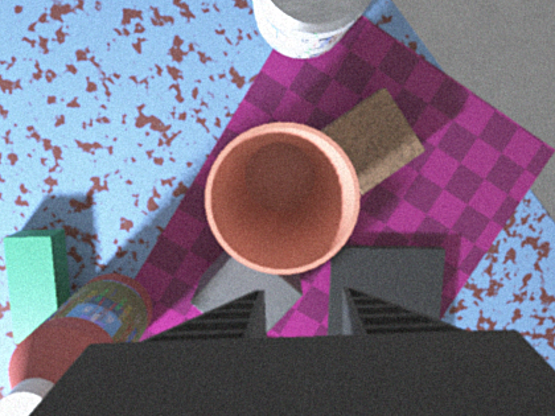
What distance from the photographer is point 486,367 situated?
0.225 feet

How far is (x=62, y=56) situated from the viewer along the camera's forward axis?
1.130ft

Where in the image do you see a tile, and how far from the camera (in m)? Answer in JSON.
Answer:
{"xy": [387, 277], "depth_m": 0.373}

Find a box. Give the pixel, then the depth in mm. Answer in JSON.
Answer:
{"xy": [374, 139], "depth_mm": 335}

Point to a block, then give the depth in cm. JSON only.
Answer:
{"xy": [243, 281], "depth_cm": 32.1}

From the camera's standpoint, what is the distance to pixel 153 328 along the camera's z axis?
15.32 inches

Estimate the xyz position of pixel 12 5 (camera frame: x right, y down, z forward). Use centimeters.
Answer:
(-19.8, -15.3, 33.7)

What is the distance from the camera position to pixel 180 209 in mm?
369

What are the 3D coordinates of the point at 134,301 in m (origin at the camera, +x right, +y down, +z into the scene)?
(-0.111, 0.072, 0.354)

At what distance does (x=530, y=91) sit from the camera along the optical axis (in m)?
1.157

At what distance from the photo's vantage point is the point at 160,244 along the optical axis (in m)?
0.374

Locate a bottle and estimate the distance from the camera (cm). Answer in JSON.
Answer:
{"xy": [66, 336], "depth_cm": 28.2}

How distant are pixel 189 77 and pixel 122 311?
7.27 inches

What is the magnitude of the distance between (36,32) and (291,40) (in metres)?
0.205

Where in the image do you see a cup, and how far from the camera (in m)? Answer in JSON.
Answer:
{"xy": [282, 198], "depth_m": 0.364}

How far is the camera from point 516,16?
111.6 cm

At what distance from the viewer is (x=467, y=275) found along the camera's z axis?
38.4cm
